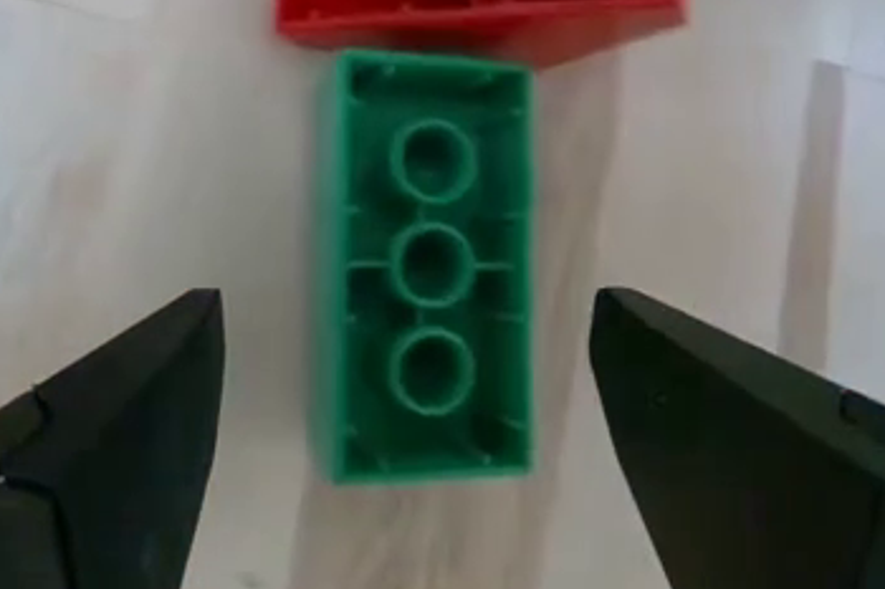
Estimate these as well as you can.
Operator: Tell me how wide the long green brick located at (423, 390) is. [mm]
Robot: roughly 33 mm
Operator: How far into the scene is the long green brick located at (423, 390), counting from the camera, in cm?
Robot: roughly 12.5 cm
